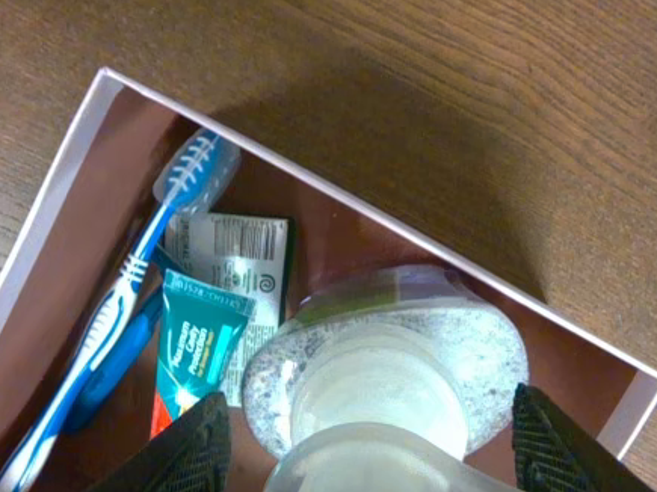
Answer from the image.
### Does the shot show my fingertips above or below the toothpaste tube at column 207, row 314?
below

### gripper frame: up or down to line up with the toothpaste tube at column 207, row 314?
down

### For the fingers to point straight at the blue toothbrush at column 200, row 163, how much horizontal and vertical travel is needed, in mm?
left: 58 millimetres, then up: 21 millimetres

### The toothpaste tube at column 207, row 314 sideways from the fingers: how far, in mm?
left: 53 millimetres

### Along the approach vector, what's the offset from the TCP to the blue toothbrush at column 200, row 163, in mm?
approximately 108 millimetres

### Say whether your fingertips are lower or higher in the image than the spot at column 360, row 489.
higher

